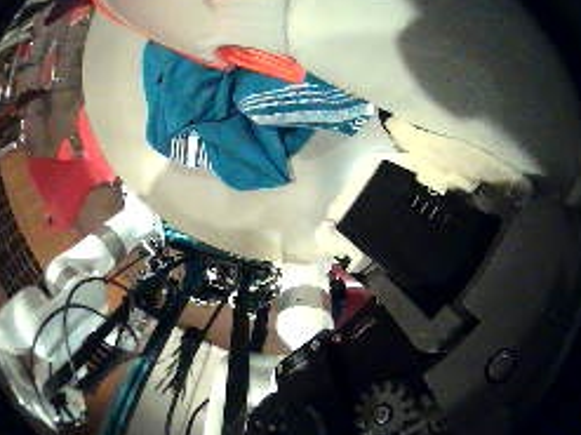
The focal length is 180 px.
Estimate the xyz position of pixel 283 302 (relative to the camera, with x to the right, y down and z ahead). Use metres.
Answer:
(-0.011, 0.149, 0.302)

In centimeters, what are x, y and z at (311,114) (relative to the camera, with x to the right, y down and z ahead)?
(2.3, -10.6, 16.9)

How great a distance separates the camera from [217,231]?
0.33 m

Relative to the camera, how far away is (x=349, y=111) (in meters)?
0.17

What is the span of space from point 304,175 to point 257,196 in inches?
3.27

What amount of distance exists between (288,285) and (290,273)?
0.086 ft

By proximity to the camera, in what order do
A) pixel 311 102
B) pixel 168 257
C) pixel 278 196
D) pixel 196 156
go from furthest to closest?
pixel 168 257 > pixel 278 196 > pixel 196 156 > pixel 311 102

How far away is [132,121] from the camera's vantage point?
8.85 inches

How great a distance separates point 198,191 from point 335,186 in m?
0.23

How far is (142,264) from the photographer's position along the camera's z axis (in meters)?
1.58

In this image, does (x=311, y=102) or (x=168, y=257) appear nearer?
(x=311, y=102)

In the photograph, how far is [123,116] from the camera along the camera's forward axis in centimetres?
22.0

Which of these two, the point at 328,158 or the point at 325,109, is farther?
the point at 328,158

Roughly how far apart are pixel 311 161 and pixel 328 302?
0.781ft

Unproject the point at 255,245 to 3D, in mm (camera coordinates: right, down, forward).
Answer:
(-67, 55, 340)

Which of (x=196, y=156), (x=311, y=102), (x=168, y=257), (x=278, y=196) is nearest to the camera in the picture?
(x=311, y=102)

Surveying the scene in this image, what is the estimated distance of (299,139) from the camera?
23.1 centimetres

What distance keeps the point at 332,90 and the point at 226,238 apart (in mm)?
299

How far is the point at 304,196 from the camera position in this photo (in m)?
0.28

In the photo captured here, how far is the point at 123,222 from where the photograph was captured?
0.33 meters

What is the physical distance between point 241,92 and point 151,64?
155 mm

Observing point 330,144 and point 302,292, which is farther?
point 302,292

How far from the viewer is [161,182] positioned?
0.28 metres
